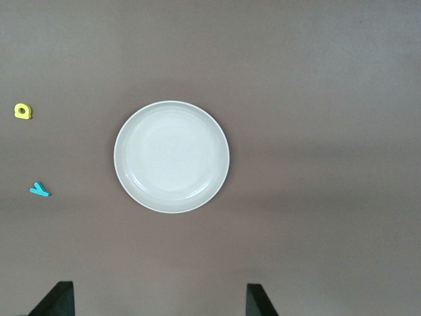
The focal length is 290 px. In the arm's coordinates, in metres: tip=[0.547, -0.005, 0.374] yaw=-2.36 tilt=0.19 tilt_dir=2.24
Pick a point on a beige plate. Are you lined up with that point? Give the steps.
Beige plate: at (172, 155)
Going straight down, the gripper lands at: (177, 154)
Offset right in the picture ≈ -0.010 m
Offset up in the picture ≈ -0.003 m
Picture right, in the arm's axes = (cos(yaw), sin(yaw)) = (cos(-2.36), sin(-2.36)) = (-0.710, -0.704)
Picture up, in the arm's axes = (-sin(yaw), cos(yaw)) = (0.704, -0.710)
Move = offset right * picture right + offset up * picture up = -0.010 * (-0.710, -0.704) + (-0.003) * (0.704, -0.710) = (0.005, 0.009) m
Target = tip + move = (0.547, -0.005) + (0.005, 0.009) = (0.552, 0.004) m
Distance to move = sqrt(0.005^2 + 0.009^2) = 0.010 m
Lined up (within 0.02 m)? 0.010 < 0.02, so yes
